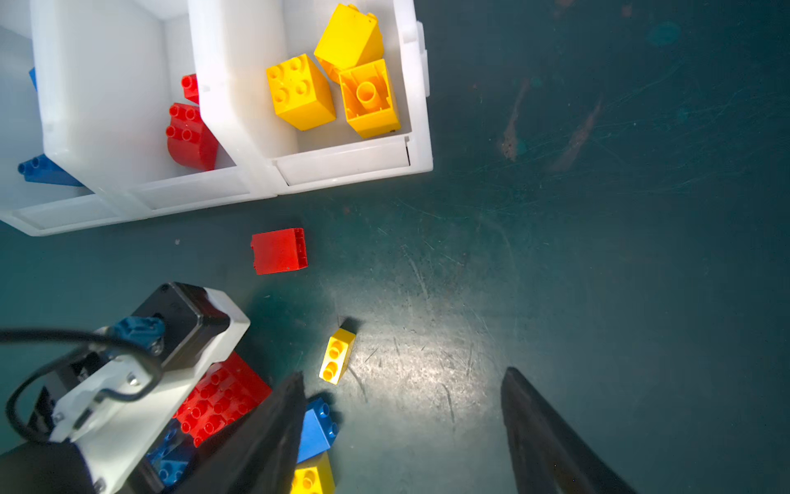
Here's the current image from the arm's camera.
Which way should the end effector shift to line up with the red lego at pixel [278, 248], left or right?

Left, I think.

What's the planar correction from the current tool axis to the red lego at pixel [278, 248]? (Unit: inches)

The alignment correction needed for the red lego at pixel [278, 248] in the end effector's frame is 3.7 in to the left and 1.0 in down.

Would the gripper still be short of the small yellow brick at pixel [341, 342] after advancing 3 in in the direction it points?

Yes.

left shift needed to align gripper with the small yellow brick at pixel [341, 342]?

Yes.

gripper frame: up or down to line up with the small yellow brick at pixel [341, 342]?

It's down.

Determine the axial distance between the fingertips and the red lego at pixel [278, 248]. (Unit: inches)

5.3 in ahead.

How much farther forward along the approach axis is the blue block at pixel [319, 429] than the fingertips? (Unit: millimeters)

About 69 mm.

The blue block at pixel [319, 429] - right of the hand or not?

No.

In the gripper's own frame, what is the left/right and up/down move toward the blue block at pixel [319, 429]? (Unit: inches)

Move the gripper 2.3 in to the left and 5.6 in down.

